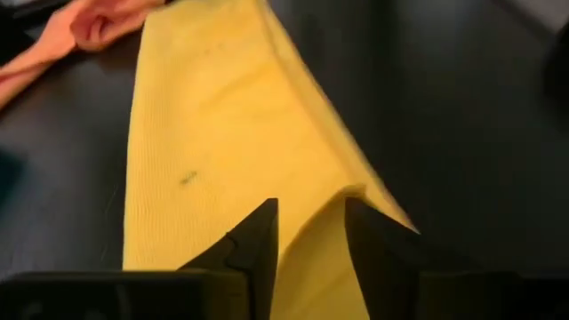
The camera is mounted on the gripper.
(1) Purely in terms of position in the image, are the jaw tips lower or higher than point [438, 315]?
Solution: higher
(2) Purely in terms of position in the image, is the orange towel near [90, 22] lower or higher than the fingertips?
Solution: higher
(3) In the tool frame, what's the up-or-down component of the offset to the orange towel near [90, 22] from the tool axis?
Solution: 4.0 inches up
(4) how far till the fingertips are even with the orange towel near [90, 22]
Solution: 12.3 inches
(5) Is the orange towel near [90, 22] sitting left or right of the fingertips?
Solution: left
